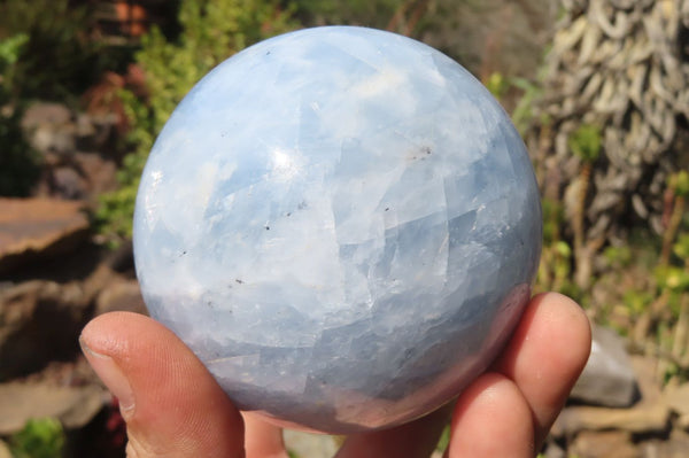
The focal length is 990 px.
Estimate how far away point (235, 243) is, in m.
0.174
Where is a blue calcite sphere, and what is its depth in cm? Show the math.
Pixel: (338, 226)
Opposite edges: (186, 99), (493, 357)
Apparent size = sqrt((493 - 186)^2 + (357 - 99)^2) = 401 px
True size ≈ 7.2 cm
Depth = focal length * true size / apparent size = 990 * 7.2 / 401 = 17.8 cm
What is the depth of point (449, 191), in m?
0.177
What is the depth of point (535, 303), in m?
0.199
